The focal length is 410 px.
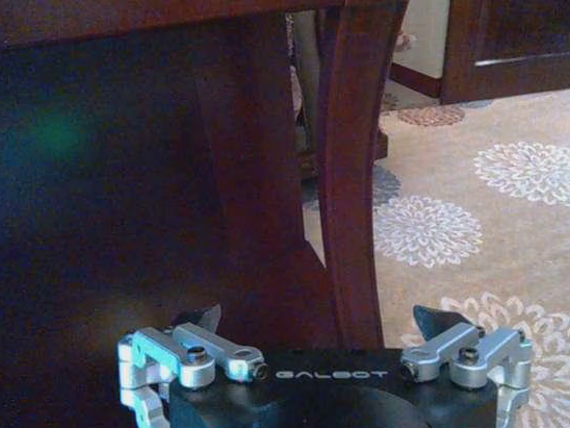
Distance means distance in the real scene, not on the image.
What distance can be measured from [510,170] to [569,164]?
207 mm

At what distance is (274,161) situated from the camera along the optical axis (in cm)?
85.6

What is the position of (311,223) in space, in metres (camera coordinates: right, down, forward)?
(0.080, 0.028, 1.205)

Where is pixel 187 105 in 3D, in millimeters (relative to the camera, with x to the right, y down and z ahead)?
(-169, -189, 717)

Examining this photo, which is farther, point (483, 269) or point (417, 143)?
point (417, 143)

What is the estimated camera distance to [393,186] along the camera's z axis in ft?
4.350

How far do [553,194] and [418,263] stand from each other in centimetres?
55.2

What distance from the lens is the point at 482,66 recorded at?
181.3 centimetres

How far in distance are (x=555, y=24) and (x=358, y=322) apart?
73.80 inches

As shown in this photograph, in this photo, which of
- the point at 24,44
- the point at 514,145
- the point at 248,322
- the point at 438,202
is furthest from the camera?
the point at 514,145

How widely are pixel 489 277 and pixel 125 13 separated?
0.938 meters

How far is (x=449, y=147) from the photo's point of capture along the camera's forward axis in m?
1.525

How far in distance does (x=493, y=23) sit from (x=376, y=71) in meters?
1.683

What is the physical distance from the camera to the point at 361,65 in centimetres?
40.4

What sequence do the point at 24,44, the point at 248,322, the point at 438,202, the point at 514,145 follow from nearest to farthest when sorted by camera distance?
the point at 24,44
the point at 248,322
the point at 438,202
the point at 514,145

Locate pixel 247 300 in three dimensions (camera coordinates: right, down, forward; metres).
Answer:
(-0.080, 0.185, 0.871)

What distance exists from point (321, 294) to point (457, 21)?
1461 millimetres

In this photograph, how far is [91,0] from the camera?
28.7cm

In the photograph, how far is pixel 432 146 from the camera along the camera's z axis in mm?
1538

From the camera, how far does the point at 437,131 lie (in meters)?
1.641

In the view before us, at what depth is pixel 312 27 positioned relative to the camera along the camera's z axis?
100.6 cm

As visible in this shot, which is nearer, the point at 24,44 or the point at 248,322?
the point at 24,44

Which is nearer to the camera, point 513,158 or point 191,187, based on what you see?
point 191,187
